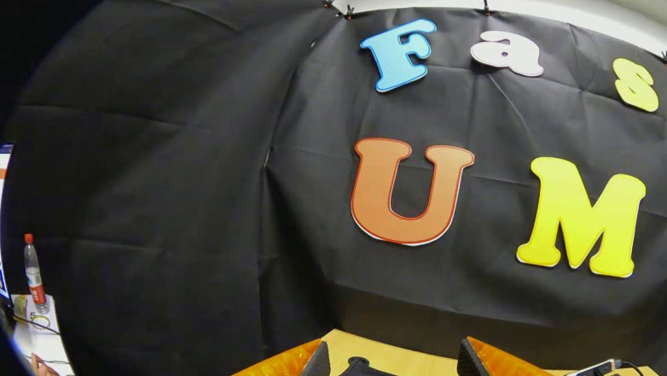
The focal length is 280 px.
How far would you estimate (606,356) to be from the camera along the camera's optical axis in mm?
293

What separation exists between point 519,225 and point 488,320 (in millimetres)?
274

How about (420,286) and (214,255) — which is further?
(214,255)

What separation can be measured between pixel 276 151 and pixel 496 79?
67.7 centimetres

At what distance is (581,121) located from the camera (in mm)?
469

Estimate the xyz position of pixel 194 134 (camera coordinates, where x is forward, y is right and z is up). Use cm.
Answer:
(69.0, -39.9, 18.3)

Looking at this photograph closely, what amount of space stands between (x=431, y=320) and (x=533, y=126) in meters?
0.62

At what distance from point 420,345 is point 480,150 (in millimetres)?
607

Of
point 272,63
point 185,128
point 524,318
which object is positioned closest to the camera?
point 524,318

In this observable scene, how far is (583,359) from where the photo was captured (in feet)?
1.11

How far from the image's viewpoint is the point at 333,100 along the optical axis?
80.5cm

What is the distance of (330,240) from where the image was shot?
719 mm

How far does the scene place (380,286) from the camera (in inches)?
24.99

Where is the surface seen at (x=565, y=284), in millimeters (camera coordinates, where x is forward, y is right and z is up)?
(421, 530, -235)

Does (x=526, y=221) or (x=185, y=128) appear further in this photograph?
(x=185, y=128)

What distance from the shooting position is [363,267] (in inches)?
26.17

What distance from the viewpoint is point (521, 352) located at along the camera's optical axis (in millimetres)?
447

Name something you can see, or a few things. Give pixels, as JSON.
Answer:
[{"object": "bottle", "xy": [34, 273]}]
